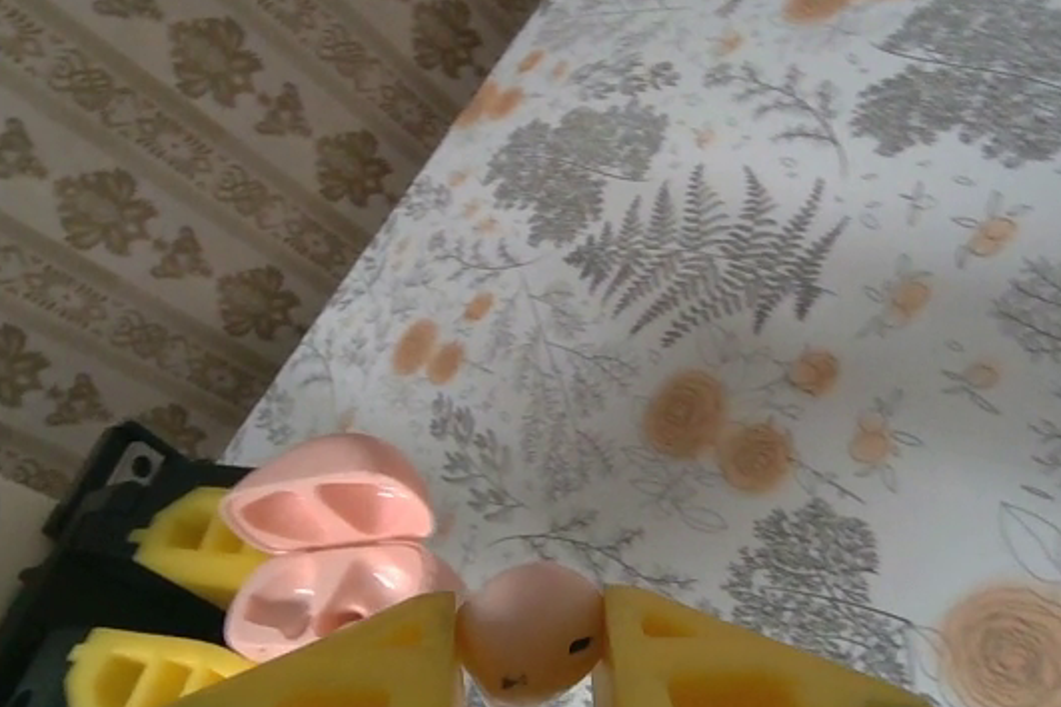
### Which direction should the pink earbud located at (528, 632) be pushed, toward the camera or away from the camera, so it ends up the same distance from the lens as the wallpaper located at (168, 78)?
away from the camera

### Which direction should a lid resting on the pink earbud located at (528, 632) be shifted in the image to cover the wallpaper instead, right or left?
left

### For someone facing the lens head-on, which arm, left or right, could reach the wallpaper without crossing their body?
right

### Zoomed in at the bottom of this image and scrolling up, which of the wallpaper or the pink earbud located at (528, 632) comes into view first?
the pink earbud

